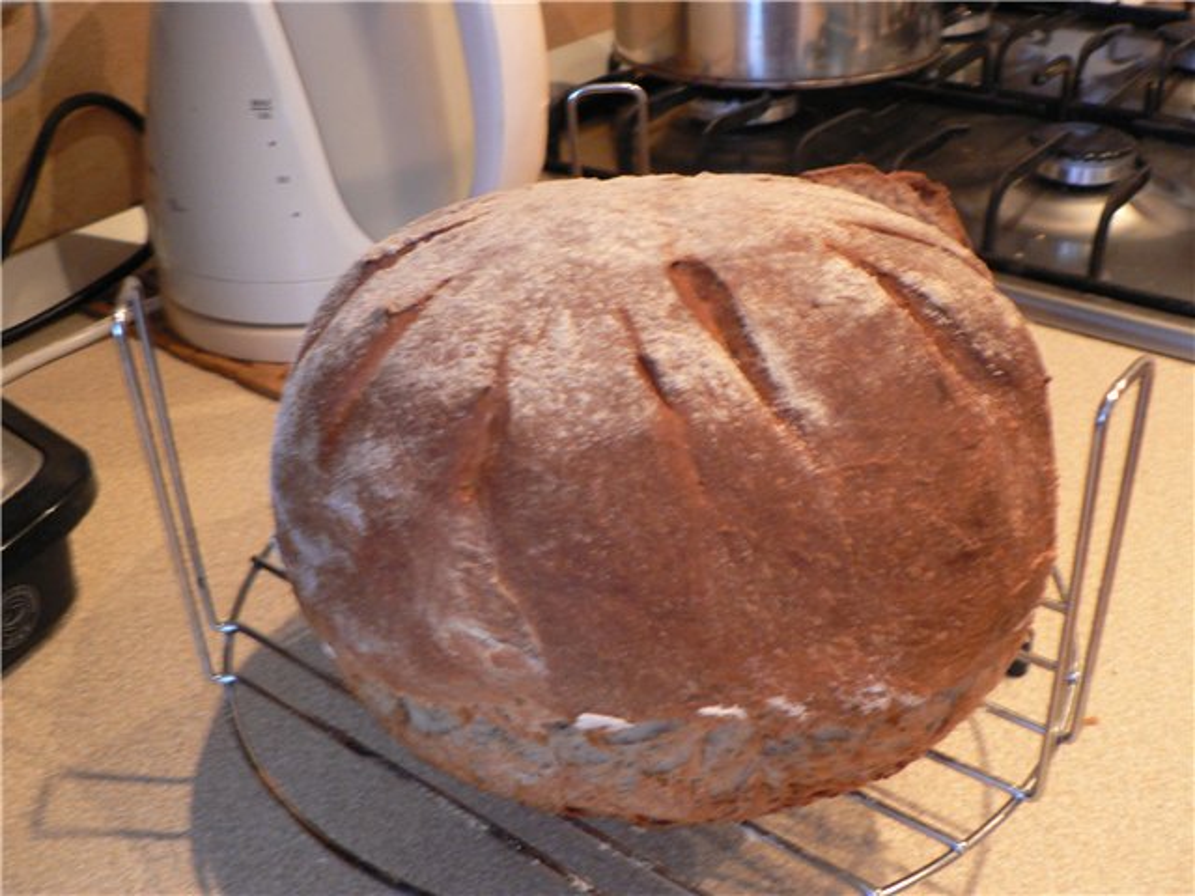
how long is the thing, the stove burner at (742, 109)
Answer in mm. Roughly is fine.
69
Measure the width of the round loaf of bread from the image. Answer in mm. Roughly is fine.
238
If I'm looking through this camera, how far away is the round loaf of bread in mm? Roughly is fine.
550
